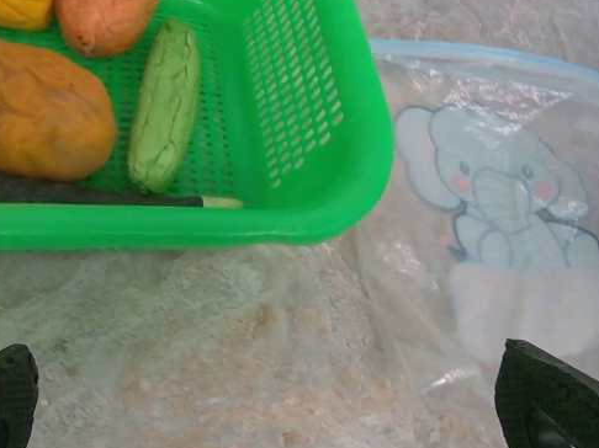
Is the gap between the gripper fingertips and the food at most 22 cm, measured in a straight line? Yes.
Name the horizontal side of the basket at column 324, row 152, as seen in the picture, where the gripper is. Left.
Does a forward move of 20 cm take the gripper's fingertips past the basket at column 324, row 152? Yes.
